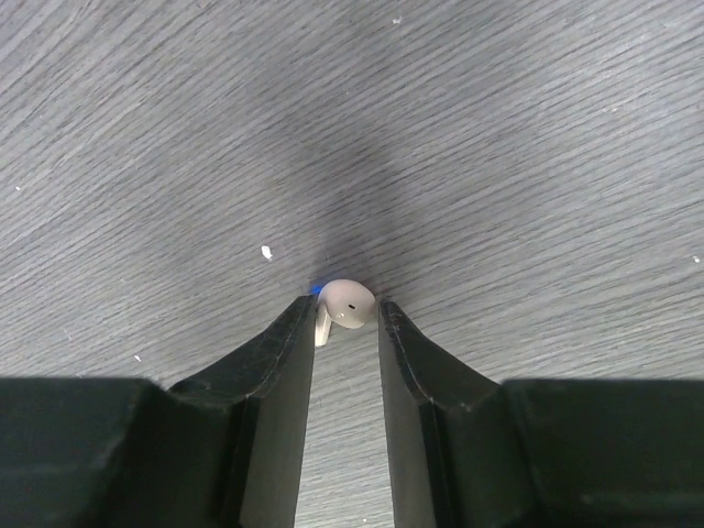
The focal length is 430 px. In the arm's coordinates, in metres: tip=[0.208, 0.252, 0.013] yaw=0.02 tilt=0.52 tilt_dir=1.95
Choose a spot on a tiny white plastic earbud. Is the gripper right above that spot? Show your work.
Tiny white plastic earbud: pixel (345, 303)
Going straight down, the gripper lands at: (346, 314)
Error right in the image ≈ 0.000 m
Error up in the image ≈ 0.004 m
Image right, in the arm's axes = (cos(yaw), sin(yaw)) = (cos(0.02), sin(0.02)) = (1.000, 0.020)
Image up, in the arm's axes = (-sin(yaw), cos(yaw)) = (-0.020, 1.000)
Move = error right * image right + error up * image up = 0.000 * (1.000, 0.020) + 0.004 * (-0.020, 1.000) = (0.000, 0.004) m
Goal = tip + move = (0.208, 0.252) + (0.000, 0.004) = (0.208, 0.256) m
Distance to move = sqrt(0.000^2 + 0.004^2) = 0.004 m
Lined up (within 0.02 m)? 0.004 < 0.02, so yes
